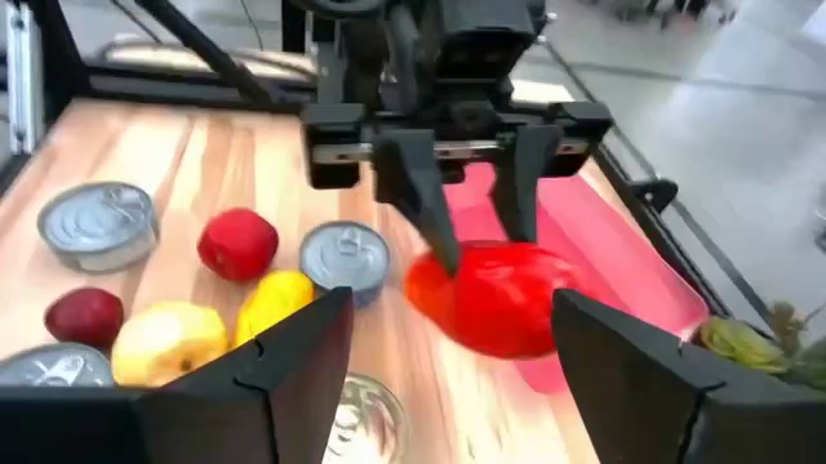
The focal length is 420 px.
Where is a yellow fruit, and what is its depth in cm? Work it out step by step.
Location: (282, 295)
Endpoints: (237, 320), (308, 277)
Size in pixels = √((308 − 237)² + (320 − 277)²) = 83 px
Physical size ≈ 6.5 cm
Distance = focal length × physical size / size in pixels = 420 × 6.5 / 83 = 32.9 cm
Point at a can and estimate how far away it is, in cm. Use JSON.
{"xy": [96, 221], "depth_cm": 36.8}
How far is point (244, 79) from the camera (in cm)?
54.1
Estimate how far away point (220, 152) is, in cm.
50.6
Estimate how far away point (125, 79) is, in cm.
55.0
